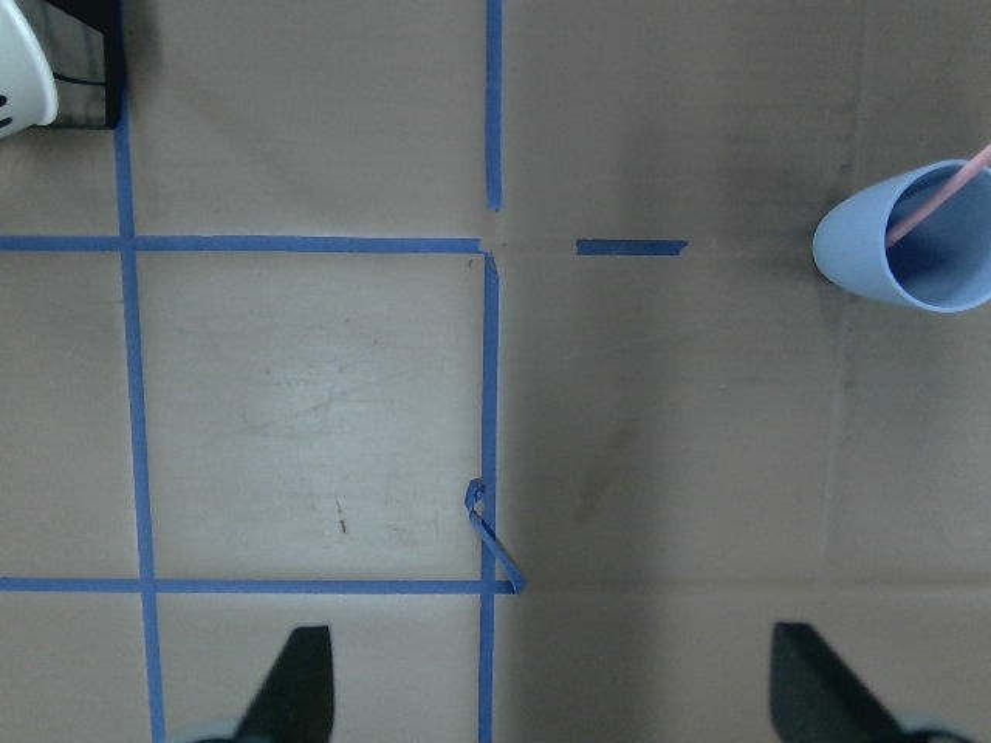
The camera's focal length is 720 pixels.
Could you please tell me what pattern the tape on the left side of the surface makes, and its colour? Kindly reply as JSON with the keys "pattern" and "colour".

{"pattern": "grid", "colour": "blue"}

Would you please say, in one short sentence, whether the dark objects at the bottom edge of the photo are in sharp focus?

No, the dark objects at the bottom edge look blurry.

How does the arm need to move the fingertips, in the gripper frame, to reach the cup near (906,240)? Reply in plain English.

That's 24.8 cm right, 11.1 cm up and 31.0 cm forward.

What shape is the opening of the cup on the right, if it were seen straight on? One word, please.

Round

